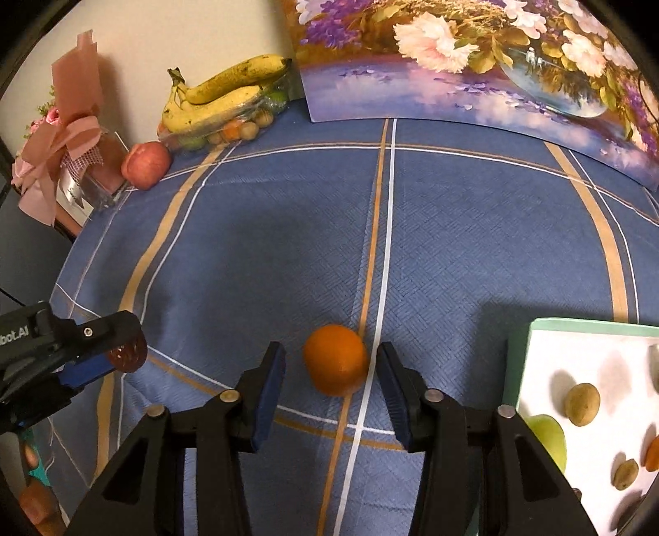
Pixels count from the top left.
Input: Camera-relative depth: does the flower painting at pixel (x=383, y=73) move closer or farther to get to the smaller orange fruit at pixel (x=335, y=352)?
Output: closer
Input: Does the smaller orange fruit at pixel (x=335, y=352) span more than 53 millimetres in width? Reply YES or NO.
Output: NO
Input: Tell me whether the smaller orange fruit at pixel (x=335, y=352) needs to go down or up in the image to reach the flower painting.
Output: up
